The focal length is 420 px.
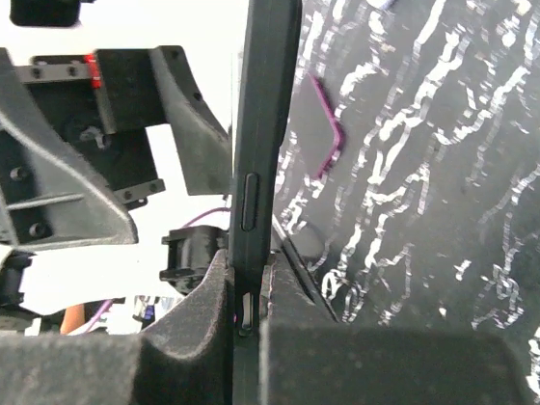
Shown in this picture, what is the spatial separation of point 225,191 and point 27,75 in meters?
0.125

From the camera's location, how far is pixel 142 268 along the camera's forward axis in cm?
49.7

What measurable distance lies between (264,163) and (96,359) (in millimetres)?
85

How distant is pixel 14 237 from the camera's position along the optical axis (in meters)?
0.208

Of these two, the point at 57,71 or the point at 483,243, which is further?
the point at 483,243

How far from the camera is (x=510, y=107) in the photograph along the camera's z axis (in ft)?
0.911

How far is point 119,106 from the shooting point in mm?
258

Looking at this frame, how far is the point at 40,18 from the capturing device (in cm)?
24.3

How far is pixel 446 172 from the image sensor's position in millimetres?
320

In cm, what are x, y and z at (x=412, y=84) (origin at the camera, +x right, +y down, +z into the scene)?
(12.8, -10.6, 37.7)

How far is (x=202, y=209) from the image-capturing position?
652 millimetres

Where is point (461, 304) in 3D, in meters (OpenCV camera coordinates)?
(0.133, 0.071, 0.286)

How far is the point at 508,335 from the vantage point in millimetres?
250

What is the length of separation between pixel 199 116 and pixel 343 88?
0.273 meters

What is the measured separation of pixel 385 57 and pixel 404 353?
43.3cm

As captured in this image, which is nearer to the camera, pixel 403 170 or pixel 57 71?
pixel 57 71

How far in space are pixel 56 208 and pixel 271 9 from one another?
16.3 cm

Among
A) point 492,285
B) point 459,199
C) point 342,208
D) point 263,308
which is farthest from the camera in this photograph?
point 342,208

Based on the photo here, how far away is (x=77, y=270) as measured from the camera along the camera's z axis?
50.5 cm

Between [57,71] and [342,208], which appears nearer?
[57,71]

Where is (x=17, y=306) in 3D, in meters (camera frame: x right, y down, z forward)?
(-0.308, 0.127, 0.508)

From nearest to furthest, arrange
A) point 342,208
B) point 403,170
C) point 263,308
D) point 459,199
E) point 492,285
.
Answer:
point 263,308, point 492,285, point 459,199, point 403,170, point 342,208
